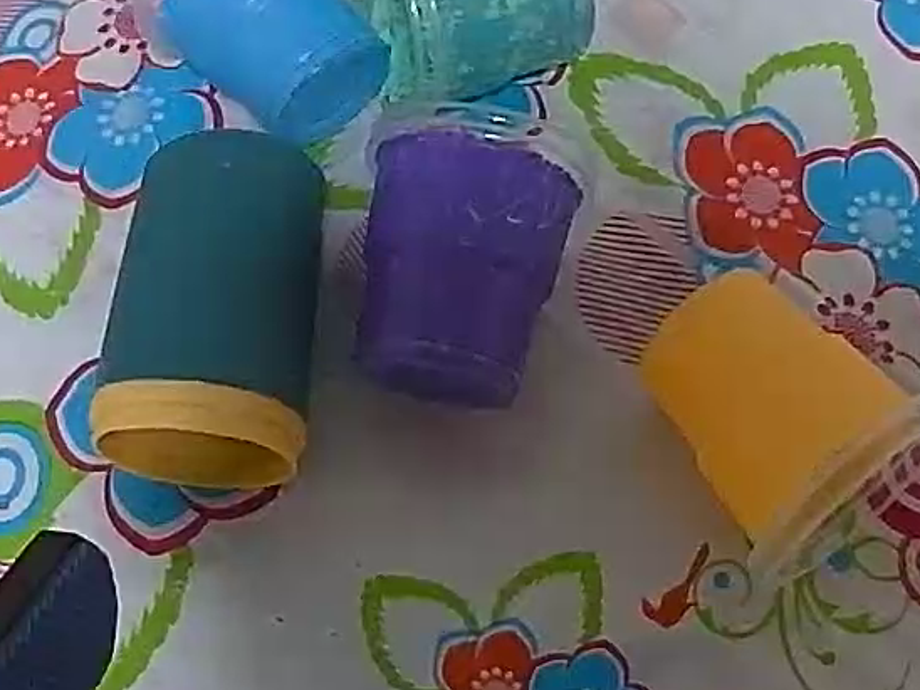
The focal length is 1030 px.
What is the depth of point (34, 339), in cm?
34.0
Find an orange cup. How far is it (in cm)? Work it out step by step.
Pixel: (771, 412)
Edge pixels: (696, 471), (847, 342)
Size in pixels = √((847 − 696)² + (471 − 342)²) = 199 px
True size ≈ 5.9 cm
Distance from the camera = focal length × true size / size in pixels = 1030 × 5.9 / 199 = 30.5 cm
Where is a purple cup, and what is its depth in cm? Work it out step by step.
Pixel: (460, 261)
Edge pixels: (363, 245), (553, 289)
Size in pixels = √((553 − 363)² + (289 − 245)²) = 195 px
True size ≈ 6.0 cm
Distance from the camera = focal length × true size / size in pixels = 1030 × 6.0 / 195 = 31.7 cm
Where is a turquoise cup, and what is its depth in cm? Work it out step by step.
Pixel: (477, 9)
Edge pixels: (368, 20), (593, 20)
Size in pixels = 593 − 368 = 225 px
True size ≈ 8.5 cm
Distance from the camera = focal length × true size / size in pixels = 1030 × 8.5 / 225 = 38.9 cm
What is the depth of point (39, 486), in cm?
31.5
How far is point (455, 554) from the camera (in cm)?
31.7
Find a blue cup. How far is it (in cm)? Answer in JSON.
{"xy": [267, 26], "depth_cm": 35.0}
